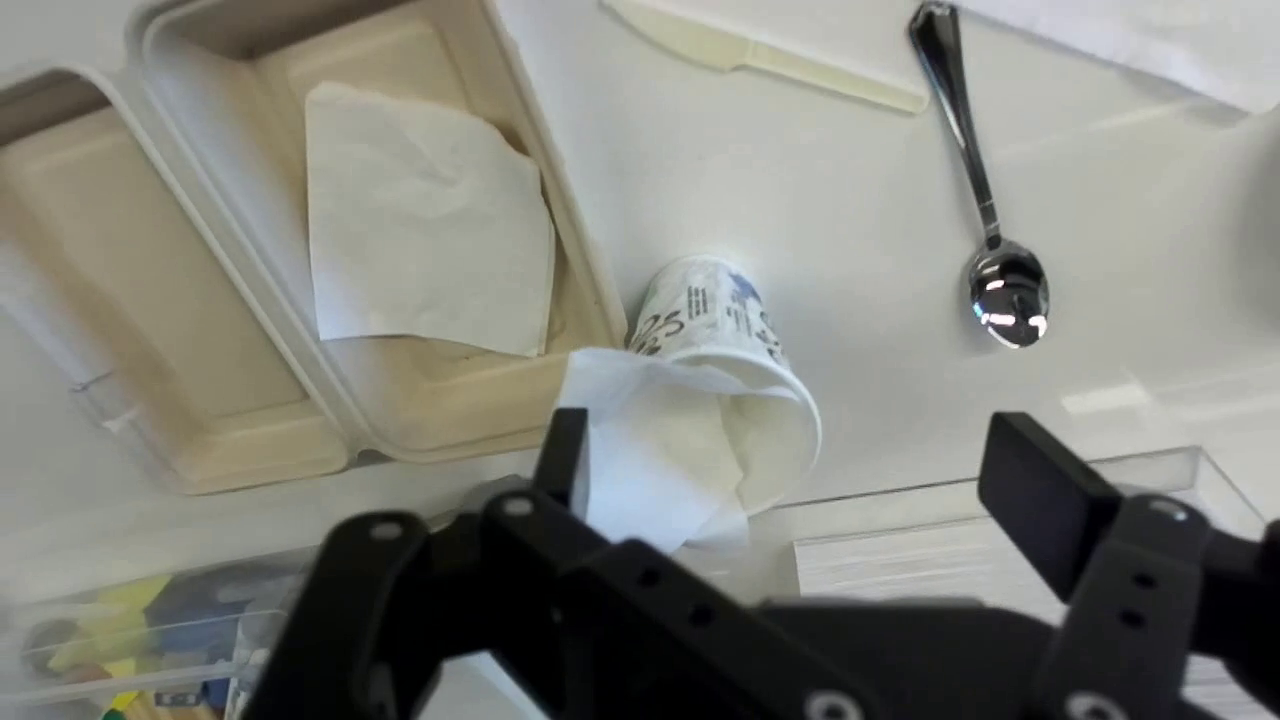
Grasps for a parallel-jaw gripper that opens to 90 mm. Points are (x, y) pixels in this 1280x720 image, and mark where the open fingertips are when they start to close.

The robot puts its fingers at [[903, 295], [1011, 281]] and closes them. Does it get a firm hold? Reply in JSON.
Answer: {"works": false, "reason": "finger_hits_object"}

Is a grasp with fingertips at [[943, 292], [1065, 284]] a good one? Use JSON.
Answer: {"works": true}

